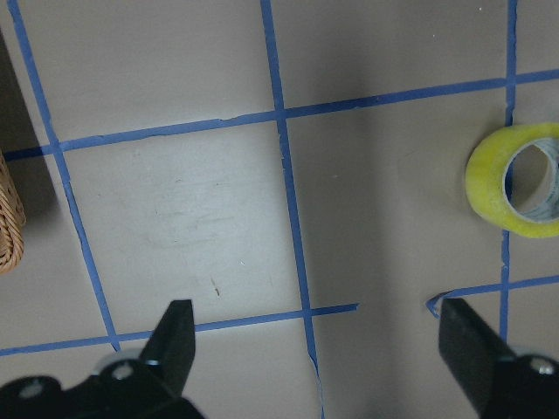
Input: The point at (79,292) is how far from the camera, in cm?
Output: roughly 47.5 centimeters
Input: Can you estimate how far the point at (538,32) is from the point at (512,281), in cm?
Output: roughly 27.5 centimeters
Input: distance camera the point at (129,198)
(Unit: cm)
Output: roughly 44.2 centimeters
